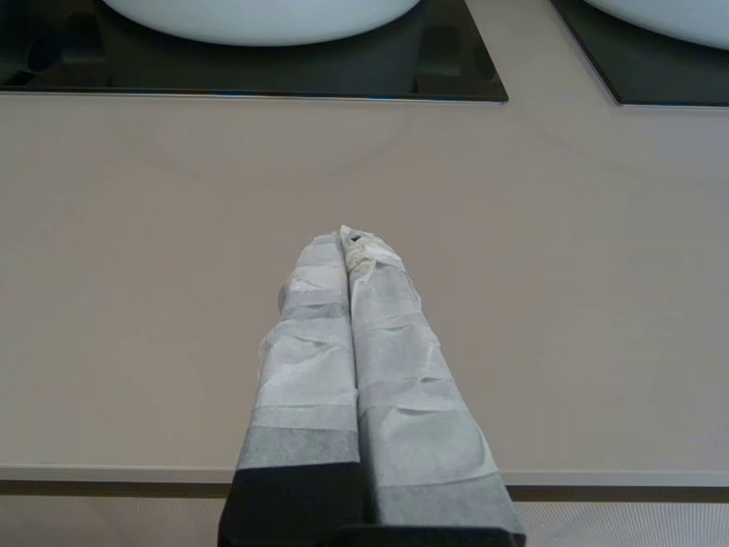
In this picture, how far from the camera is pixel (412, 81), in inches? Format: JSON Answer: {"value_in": 16.2}
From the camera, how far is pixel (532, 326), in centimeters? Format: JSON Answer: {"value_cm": 28.7}
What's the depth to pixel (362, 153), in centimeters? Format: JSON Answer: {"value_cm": 35.6}
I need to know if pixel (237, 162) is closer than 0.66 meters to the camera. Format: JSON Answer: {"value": true}
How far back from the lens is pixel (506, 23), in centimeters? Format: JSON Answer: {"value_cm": 48.2}
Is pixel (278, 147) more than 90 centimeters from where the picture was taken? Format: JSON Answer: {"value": false}
